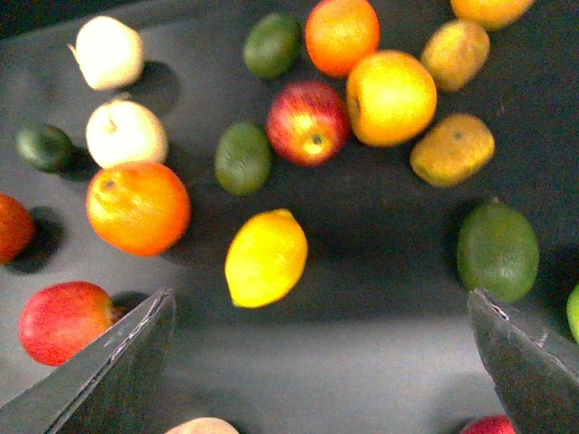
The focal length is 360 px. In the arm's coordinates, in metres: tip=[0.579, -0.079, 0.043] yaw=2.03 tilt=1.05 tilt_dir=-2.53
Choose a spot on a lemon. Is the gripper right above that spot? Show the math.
Lemon: pixel (266, 257)
Where the gripper would land: (365, 381)
Gap right in the image ≈ -0.070 m
Gap up in the image ≈ 0.089 m
Image right, in the arm's axes = (cos(yaw), sin(yaw)) = (cos(2.03), sin(2.03)) = (-0.443, 0.896)
Image up, in the arm's axes = (-sin(yaw), cos(yaw)) = (-0.896, -0.443)
Move = gap right * image right + gap up * image up = -0.070 * (-0.443, 0.896) + 0.089 * (-0.896, -0.443) = (-0.049, -0.102) m
New position = tip + move = (0.579, -0.079) + (-0.049, -0.102) = (0.530, -0.181) m
Distance to move = sqrt((-0.049)^2 + (-0.102)^2) = 0.113 m
Lined up (within 0.02 m)? 0.113 >= 0.02, so no
